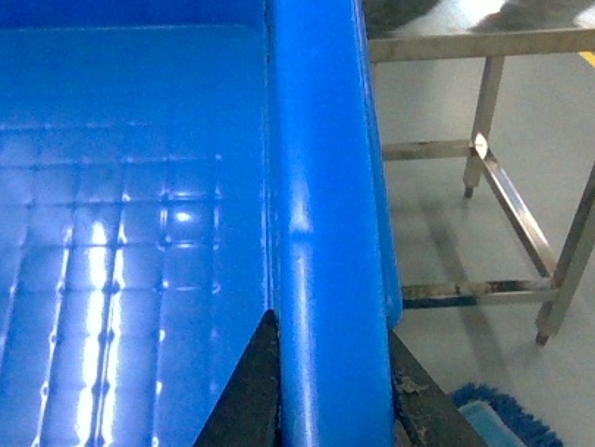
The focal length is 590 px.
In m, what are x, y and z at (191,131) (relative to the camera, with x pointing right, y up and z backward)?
(-0.051, 0.044, -0.279)

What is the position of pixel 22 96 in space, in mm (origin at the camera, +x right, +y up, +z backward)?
(-139, 64, -287)

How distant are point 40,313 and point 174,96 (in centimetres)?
11.9

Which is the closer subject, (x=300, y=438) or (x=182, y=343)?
(x=300, y=438)

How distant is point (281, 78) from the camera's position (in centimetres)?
11.0

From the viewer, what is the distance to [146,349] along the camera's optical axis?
0.237 metres

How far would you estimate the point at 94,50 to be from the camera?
296mm

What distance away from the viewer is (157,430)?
0.223 meters

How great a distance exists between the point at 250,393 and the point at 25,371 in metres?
0.188

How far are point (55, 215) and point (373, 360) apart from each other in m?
0.219

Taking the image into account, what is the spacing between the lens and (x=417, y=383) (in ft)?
0.280

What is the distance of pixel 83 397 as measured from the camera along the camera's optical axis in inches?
9.01

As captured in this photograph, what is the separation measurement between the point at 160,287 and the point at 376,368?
0.182 metres

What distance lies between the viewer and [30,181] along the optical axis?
268mm

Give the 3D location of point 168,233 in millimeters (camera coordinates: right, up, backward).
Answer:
(-57, -4, -259)

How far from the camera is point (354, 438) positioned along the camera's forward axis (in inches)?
2.89

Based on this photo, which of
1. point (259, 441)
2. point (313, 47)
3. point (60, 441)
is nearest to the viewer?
point (259, 441)

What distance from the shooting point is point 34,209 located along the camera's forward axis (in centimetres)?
26.2

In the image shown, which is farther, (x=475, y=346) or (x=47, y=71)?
(x=475, y=346)

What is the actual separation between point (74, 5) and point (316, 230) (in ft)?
0.844

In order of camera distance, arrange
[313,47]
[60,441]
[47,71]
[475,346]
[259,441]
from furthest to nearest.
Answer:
[475,346] > [47,71] > [60,441] > [313,47] > [259,441]

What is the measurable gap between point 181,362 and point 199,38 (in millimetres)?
163

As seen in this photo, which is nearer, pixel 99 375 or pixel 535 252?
pixel 99 375
